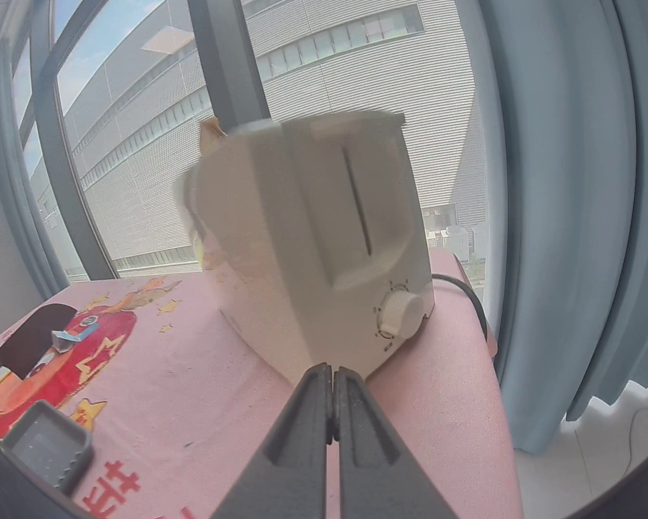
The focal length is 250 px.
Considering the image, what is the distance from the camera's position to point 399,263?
15.0 cm

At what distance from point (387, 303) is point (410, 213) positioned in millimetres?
61

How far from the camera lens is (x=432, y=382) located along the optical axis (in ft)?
0.47

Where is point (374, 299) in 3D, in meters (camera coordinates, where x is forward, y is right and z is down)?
(0.140, 0.028, 0.023)

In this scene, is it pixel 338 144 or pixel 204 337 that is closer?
pixel 338 144

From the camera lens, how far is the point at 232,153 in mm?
98

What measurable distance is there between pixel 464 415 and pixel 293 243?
13.0cm

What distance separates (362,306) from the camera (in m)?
0.14

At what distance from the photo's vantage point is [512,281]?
1.345 ft

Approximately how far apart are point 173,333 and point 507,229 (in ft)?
1.73

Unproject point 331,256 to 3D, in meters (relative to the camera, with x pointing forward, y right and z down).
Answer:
(0.125, 0.004, -0.002)

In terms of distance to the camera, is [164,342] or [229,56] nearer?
[164,342]

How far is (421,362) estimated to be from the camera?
0.16 meters

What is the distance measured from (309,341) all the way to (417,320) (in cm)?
7.2

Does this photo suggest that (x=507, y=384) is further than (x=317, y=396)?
Yes

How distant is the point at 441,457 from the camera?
10.0 centimetres

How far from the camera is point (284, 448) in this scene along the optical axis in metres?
0.06
